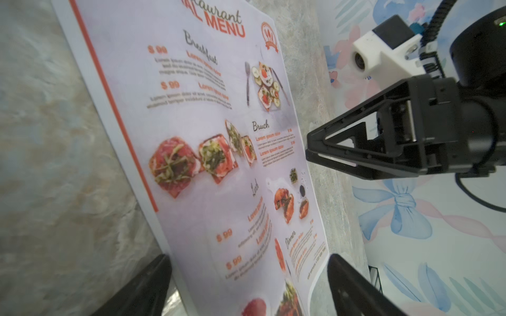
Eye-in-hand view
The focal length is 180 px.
Q1. How far to go forward till I'm level with the menu at x=181, y=66?
A: 15.5 cm B: 7.3 cm C: 3.4 cm D: 33.3 cm
A1. B

Q2. In the gripper's frame, what is the left/right and up/down move toward the menu at x=181, y=66?
A: 4.6 cm right, 8.8 cm up B: 4.6 cm left, 8.8 cm down C: 4.6 cm left, 8.8 cm up D: 4.6 cm right, 8.8 cm down
A2. C

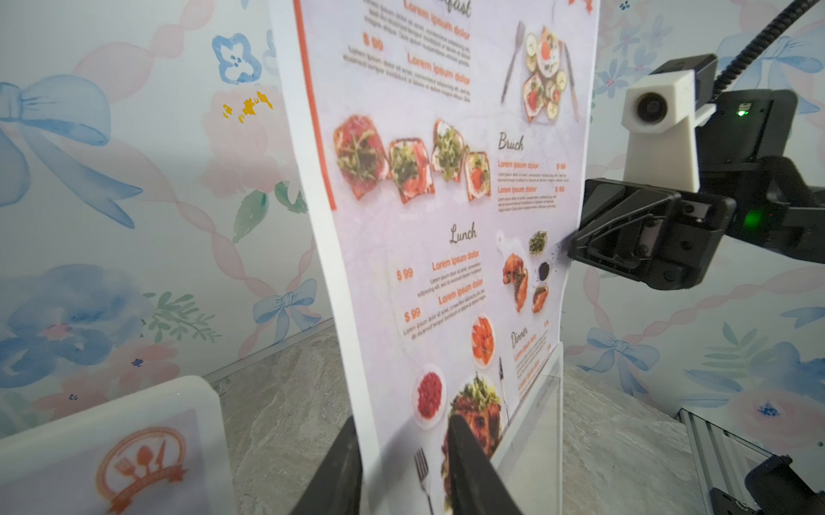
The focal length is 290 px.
Q3. How far to go forward till I'm level with the menu at x=436, y=95?
A: 1.6 cm B: 5.6 cm C: 3.0 cm D: 0.8 cm
A3. B

Q4. In the gripper's frame, what is the left/right and up/down move toward the menu at x=436, y=95?
A: 1.1 cm right, 9.2 cm up B: 1.1 cm right, 9.2 cm down
A4. A

